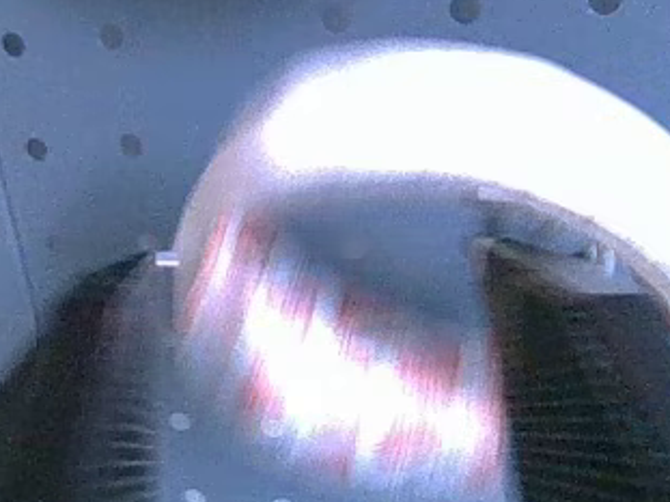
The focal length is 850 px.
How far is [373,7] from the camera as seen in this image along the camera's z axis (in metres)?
0.160

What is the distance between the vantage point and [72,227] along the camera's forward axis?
0.203m

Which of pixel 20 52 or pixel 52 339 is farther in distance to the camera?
pixel 20 52

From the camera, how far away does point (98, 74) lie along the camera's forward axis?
0.596 ft

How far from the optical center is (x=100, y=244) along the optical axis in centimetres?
20.3

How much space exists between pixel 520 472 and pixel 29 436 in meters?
0.050

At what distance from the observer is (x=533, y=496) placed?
87mm

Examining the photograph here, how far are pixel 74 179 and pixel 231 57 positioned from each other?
0.053 metres

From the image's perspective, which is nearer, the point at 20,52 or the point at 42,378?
the point at 42,378

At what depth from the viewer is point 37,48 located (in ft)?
0.598

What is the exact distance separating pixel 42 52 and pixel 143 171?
0.035 meters

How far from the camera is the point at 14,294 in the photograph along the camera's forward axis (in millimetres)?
218

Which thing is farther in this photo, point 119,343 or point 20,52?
point 20,52

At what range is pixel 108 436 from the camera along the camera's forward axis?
71 mm

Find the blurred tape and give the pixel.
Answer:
(457, 248)

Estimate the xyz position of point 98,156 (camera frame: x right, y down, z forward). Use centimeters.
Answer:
(-5.5, -2.2, 19.2)

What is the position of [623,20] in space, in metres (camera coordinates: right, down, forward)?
(0.051, -0.041, 0.155)

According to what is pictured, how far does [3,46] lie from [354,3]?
0.082 metres
